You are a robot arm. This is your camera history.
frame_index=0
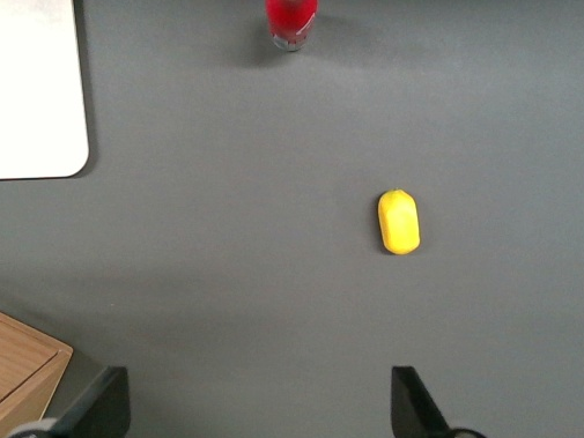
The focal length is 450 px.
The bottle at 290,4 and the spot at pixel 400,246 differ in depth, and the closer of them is the bottle at 290,4.
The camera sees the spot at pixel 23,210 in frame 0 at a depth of 57.3 cm.
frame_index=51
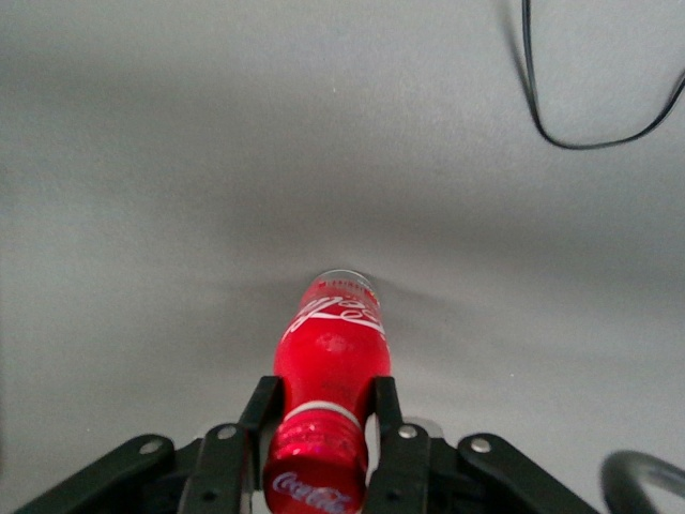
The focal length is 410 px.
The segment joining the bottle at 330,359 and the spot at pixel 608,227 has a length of 23.0 cm.
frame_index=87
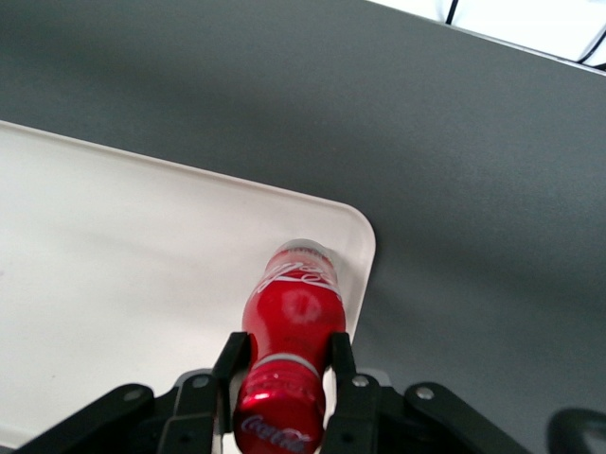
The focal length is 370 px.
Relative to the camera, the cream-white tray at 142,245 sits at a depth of 31.4 cm.
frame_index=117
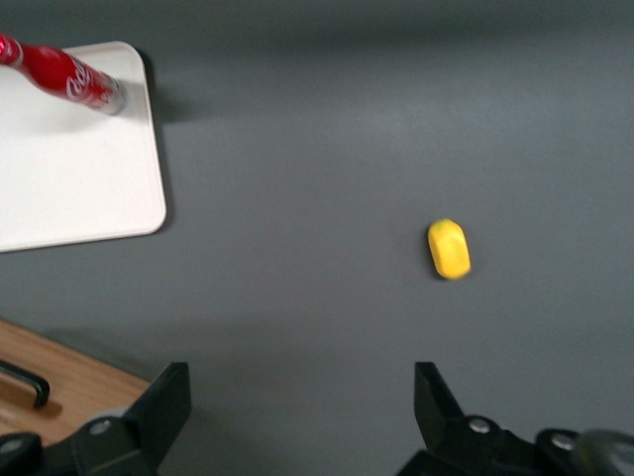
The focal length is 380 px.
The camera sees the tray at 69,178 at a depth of 55.0 cm.
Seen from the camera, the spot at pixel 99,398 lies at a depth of 50.9 cm.
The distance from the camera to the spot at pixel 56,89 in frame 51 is 26.6 cm.
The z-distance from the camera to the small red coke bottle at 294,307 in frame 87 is 15.1 cm.
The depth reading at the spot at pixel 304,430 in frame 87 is 10.3 cm.
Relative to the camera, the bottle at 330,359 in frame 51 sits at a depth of 14.8 cm.
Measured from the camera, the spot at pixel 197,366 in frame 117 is 57.1 cm away.
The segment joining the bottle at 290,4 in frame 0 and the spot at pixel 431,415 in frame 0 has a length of 37.9 cm.
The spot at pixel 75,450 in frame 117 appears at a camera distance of 9.1 cm.
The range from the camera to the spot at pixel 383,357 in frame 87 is 31.0 cm.
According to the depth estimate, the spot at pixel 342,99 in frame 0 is 55.8 cm from the camera.
